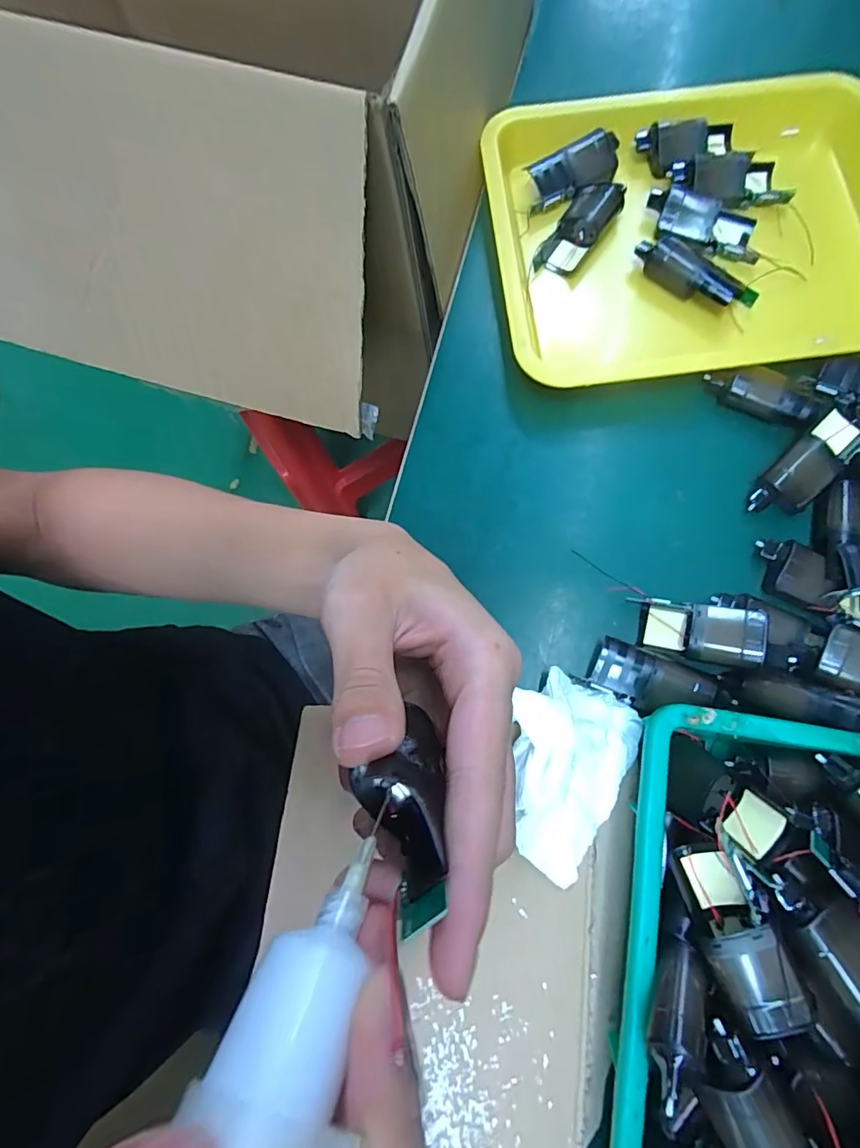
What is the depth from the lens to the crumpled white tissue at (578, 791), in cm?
29.6
